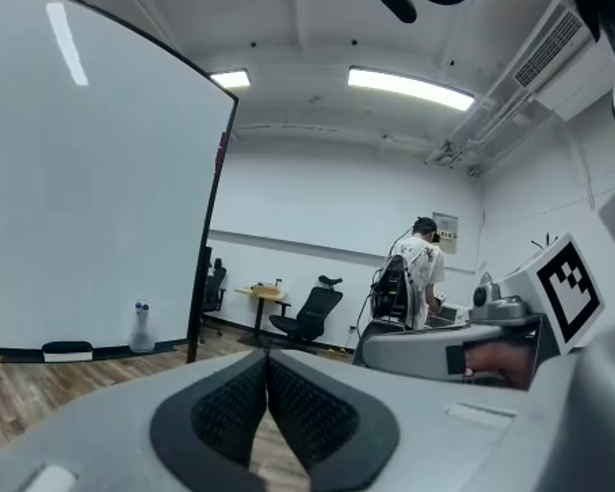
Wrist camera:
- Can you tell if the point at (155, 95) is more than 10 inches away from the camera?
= yes
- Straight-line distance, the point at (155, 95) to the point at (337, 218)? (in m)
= 2.79
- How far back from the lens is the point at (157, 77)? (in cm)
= 38
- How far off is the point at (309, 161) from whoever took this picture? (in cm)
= 312
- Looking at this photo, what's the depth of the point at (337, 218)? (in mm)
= 3047
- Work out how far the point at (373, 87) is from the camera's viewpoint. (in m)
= 1.70
